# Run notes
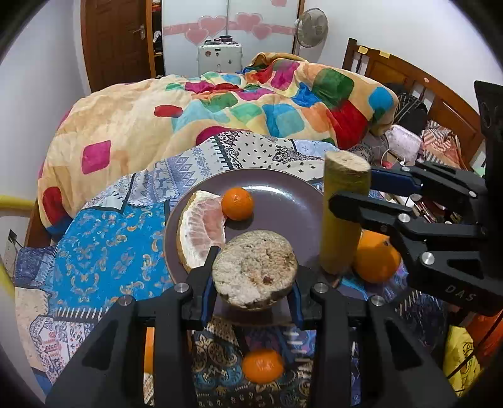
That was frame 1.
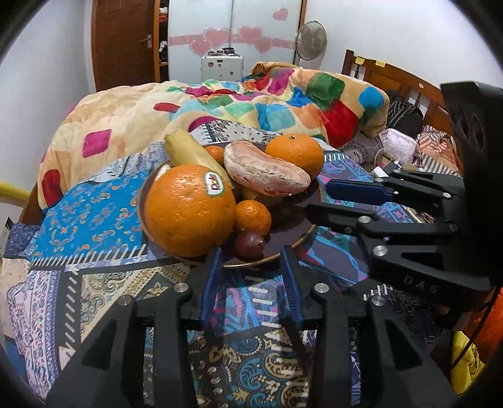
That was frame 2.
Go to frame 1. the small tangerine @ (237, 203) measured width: 1.4 in
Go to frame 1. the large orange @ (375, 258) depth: 6.3 in
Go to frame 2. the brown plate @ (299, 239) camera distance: 5.9 in
